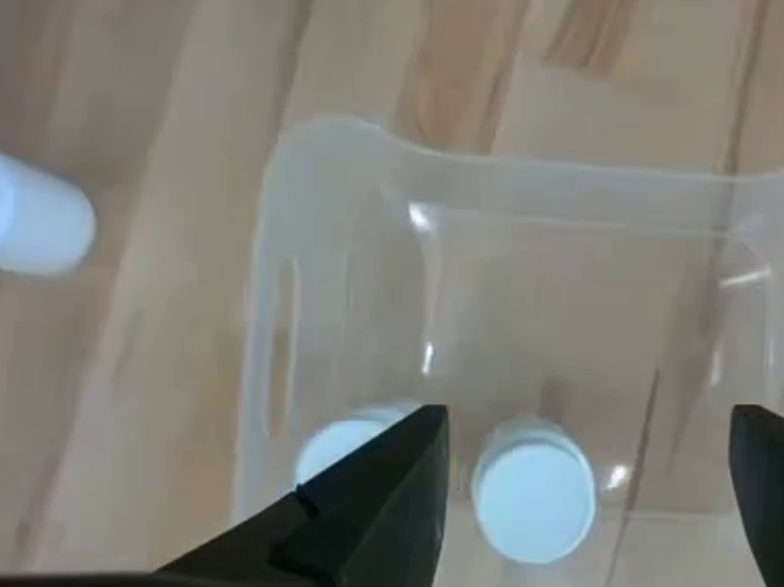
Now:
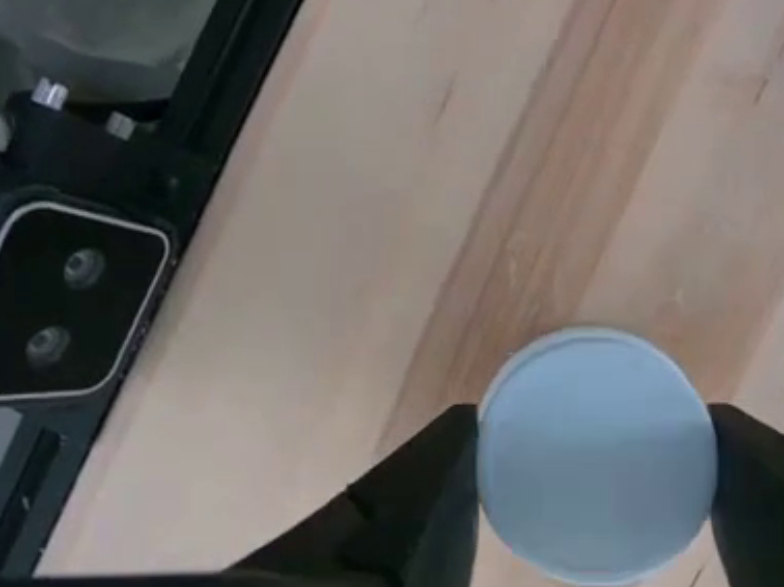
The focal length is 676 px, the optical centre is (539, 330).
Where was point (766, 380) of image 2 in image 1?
[155, 188]
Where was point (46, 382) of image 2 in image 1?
out of view
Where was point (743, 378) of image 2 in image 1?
[141, 189]
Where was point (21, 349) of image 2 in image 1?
out of view
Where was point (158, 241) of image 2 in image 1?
out of view
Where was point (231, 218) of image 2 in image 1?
out of view
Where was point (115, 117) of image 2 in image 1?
out of view
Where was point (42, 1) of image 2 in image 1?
out of view
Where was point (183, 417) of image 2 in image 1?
out of view
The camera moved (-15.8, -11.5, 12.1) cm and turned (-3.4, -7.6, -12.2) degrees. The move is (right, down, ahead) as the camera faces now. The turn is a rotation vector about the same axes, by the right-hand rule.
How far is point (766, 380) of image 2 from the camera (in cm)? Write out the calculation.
In image 1: (155, 188)
Lens distortion: small
Corrected for the turn = (155, 188) rotated by (3.4, 7.6, 12.2) degrees = (300, 90)
Disparity in x = 300 - 766 = -466 px
Pixels from centre = 300 - 539 = -239 px
Depth = (focal length · move right - pixels from centre · move ahead) / disparity = (676 · (-15.8) - (-239) · 12.1) / (-466) = (-10680.8 - (-2891.9)) / (-466) = -7788.9 / (-466) = 16.7 cm
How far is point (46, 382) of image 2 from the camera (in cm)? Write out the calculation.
In image 1: out of view, so can't triangulate
Estimated depth ≈ 14.3 cm
